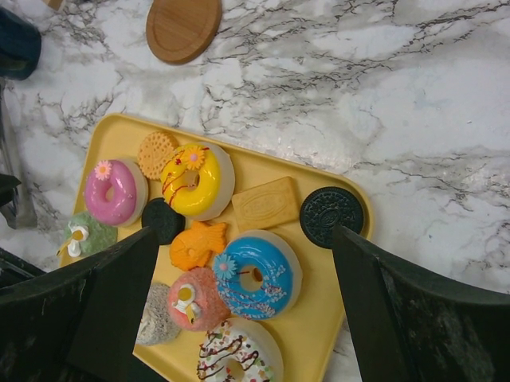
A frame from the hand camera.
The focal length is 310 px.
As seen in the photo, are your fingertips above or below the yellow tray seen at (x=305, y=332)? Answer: Above
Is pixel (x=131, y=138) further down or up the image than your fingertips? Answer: Up
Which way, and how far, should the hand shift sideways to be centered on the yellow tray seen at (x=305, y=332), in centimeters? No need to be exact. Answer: Right: 4 centimeters
